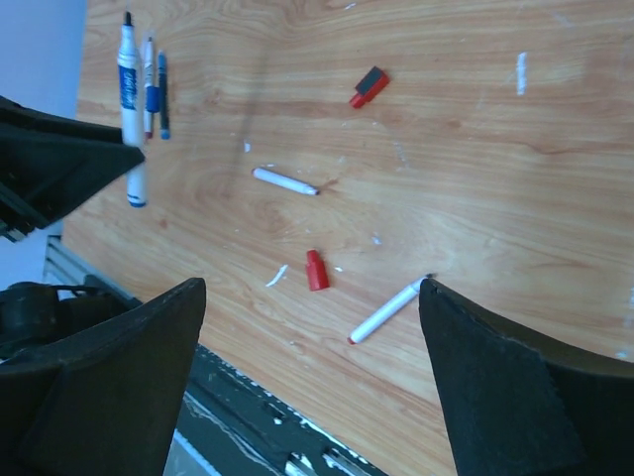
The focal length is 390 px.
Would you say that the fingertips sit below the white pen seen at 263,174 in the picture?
Yes.
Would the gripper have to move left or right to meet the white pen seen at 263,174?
Left.
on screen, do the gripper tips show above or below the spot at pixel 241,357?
Above.
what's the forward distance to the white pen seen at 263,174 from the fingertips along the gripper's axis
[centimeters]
20.2 centimeters.
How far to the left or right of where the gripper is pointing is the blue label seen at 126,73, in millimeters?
Left 114 millimeters.
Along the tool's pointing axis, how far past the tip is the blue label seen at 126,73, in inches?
6.1 inches.
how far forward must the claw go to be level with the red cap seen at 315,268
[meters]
0.107 meters.
